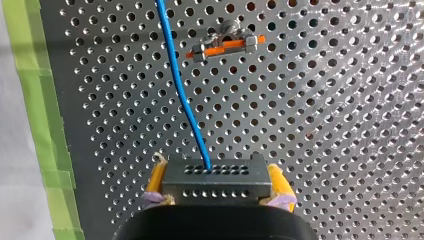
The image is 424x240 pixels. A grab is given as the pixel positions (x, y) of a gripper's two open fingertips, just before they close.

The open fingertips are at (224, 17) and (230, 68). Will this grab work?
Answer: Yes

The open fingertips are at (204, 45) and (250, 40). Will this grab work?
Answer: No

